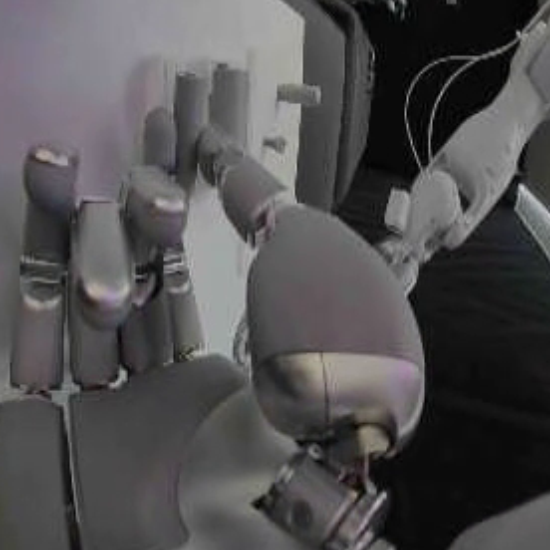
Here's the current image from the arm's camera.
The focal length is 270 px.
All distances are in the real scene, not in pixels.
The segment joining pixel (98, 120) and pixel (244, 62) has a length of 137 mm.
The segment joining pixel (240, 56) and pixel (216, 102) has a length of 67 mm.
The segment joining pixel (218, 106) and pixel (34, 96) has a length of 103 mm.
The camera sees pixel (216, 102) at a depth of 141 mm.
